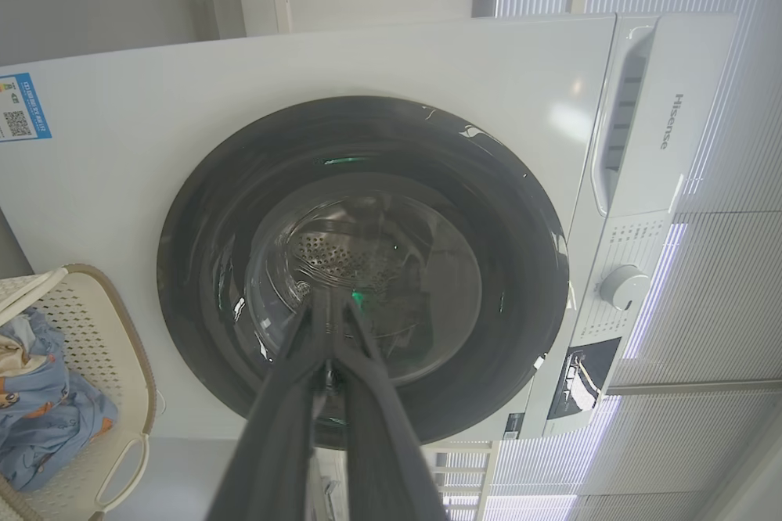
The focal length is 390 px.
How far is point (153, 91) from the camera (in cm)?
39.3
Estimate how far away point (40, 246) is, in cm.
49.4
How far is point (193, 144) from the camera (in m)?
0.418
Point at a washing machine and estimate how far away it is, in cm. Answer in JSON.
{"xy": [434, 167], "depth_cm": 40.1}
